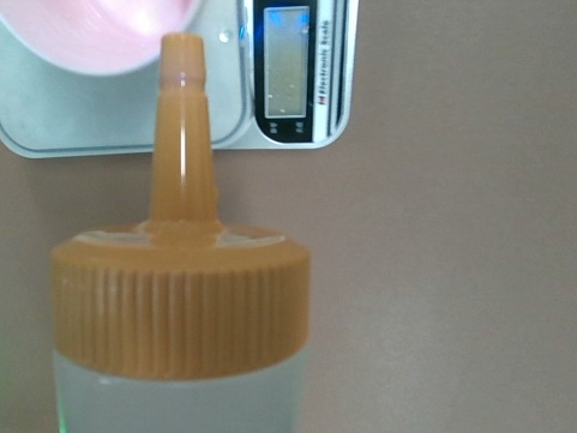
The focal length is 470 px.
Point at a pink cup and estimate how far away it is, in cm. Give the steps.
Position in the image: (94, 22)
Opposite edges: (4, 22), (188, 22)
Apparent size = 188 - 4 = 184 px
Real size ≈ 8.7 cm
Depth = focal length * real size / apparent size = 470 * 8.7 / 184 = 22.2 cm
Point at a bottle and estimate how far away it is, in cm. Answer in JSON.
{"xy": [182, 307], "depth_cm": 11.1}
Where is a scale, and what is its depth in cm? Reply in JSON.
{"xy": [275, 28], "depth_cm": 23.5}
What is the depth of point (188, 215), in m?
0.301
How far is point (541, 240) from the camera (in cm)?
29.5
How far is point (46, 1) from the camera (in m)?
0.222
